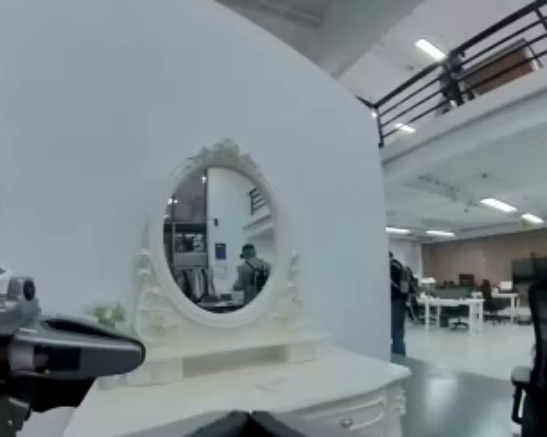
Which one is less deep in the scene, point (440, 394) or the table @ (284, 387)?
The table @ (284, 387).
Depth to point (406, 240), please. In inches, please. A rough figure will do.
Its depth is about 226 in.
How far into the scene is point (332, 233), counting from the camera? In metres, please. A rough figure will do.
Roughly 1.29 m from the viewpoint.
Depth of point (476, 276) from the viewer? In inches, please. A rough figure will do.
Looks like 206 in.
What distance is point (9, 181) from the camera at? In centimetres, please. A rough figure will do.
Point (9, 181) sits about 75 cm away.
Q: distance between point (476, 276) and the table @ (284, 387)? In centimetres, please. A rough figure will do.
Looks like 643 cm.
